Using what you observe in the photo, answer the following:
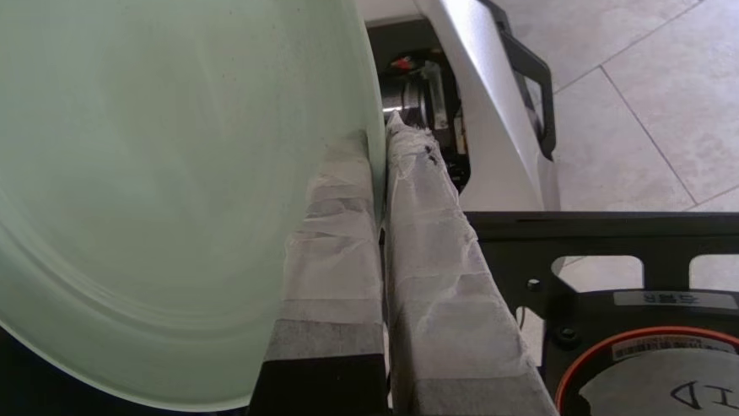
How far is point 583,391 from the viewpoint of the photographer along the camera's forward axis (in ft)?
0.731

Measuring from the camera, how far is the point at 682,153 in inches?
40.78

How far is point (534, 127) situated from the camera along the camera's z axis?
86.4 centimetres

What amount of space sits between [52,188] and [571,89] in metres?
0.991

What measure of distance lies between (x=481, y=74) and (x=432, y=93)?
8.6 cm

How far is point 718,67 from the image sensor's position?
37.45 inches

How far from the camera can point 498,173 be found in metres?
0.887

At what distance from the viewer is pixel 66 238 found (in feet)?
0.710

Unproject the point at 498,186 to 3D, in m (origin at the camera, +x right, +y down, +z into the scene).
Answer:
(0.208, -0.035, 0.900)

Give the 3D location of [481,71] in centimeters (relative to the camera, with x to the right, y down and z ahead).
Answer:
(16.9, -20.8, 82.4)

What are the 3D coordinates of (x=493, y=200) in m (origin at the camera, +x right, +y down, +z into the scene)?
(0.203, -0.013, 0.910)

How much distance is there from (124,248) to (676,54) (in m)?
1.017

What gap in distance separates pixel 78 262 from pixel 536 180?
775mm

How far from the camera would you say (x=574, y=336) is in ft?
0.779

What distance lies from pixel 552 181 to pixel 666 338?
71.4 centimetres

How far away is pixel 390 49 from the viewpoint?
856 mm

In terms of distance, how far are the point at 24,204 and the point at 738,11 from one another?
1070mm

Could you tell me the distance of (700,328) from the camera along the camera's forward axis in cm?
22.2
